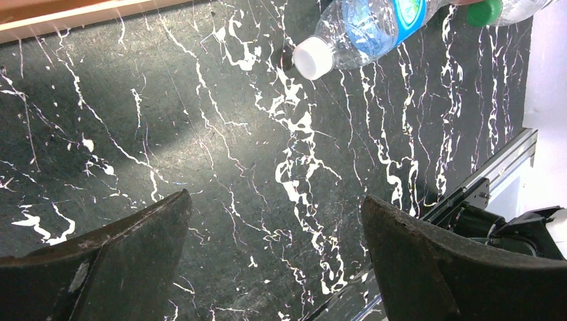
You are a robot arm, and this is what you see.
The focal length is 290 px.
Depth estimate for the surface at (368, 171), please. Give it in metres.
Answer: 0.356 m
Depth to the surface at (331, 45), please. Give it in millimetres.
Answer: 229 mm
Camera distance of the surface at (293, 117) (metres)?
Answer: 0.278 m
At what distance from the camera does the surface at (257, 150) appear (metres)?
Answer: 0.265 m
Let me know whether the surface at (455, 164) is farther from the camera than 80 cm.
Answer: No
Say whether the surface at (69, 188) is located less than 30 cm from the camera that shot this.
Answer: Yes
